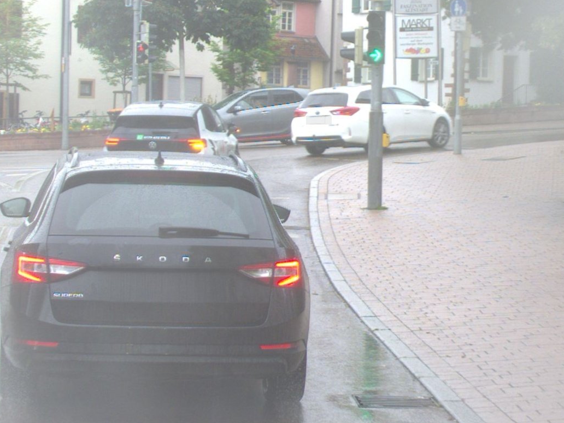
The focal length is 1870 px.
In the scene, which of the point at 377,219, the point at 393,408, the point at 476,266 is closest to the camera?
the point at 393,408

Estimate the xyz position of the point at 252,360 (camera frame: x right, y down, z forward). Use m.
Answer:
(-0.15, 0.78, 9.81)

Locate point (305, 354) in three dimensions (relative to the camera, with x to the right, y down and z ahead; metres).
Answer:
(0.12, 0.75, 9.91)

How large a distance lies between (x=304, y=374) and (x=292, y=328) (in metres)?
0.27

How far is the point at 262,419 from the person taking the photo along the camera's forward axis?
9779 millimetres

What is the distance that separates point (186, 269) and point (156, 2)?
1552 inches

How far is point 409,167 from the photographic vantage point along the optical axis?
114ft

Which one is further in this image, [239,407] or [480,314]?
[480,314]

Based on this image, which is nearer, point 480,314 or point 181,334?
point 181,334

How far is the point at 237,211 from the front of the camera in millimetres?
9831

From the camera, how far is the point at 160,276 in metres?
9.80

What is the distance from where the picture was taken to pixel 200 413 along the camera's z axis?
9.80 m

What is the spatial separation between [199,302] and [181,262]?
235 mm

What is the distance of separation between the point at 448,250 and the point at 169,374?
42.1ft

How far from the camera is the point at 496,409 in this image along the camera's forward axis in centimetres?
1110

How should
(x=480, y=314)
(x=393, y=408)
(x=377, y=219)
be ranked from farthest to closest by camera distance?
(x=377, y=219) → (x=480, y=314) → (x=393, y=408)

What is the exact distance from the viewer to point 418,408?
1116 centimetres

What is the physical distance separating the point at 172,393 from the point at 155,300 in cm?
50

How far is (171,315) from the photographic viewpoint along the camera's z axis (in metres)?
9.79

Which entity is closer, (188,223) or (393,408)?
(188,223)

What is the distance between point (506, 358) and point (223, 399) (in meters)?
4.07

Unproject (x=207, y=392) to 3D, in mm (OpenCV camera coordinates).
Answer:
(-391, 950, 9948)

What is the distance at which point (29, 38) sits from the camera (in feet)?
207
